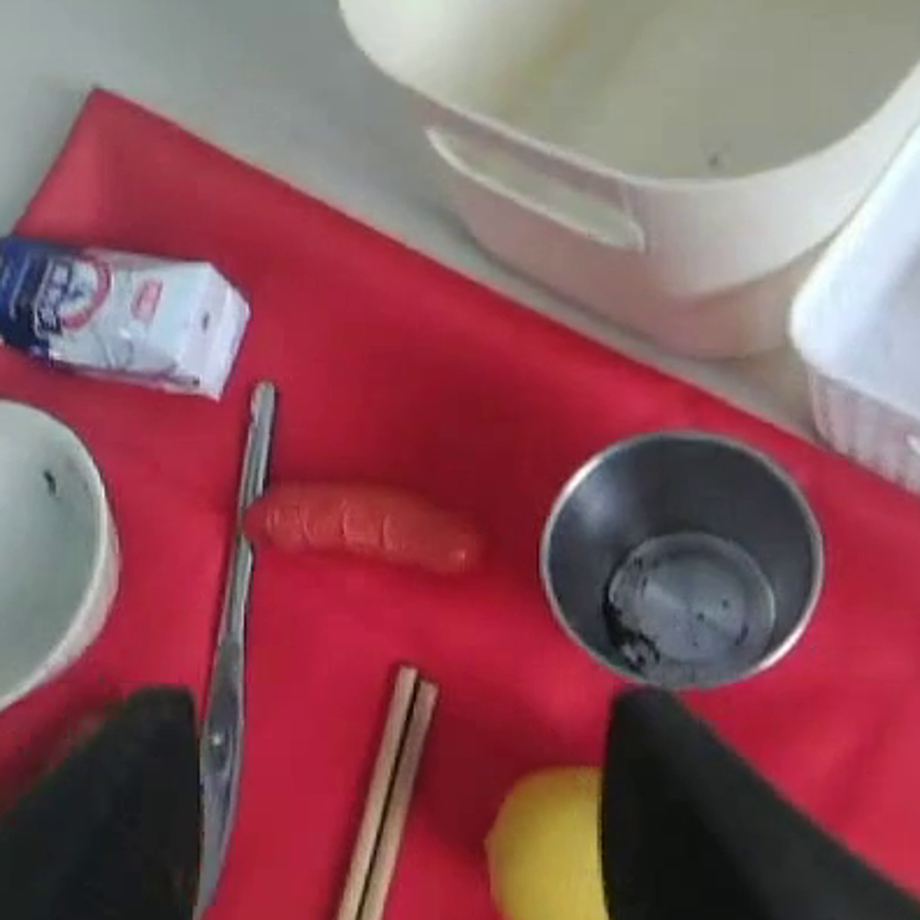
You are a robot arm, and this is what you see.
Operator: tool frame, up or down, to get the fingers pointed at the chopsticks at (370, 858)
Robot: You'd move down.
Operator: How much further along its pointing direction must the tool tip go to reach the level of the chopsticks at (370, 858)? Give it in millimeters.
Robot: 224 millimeters more.
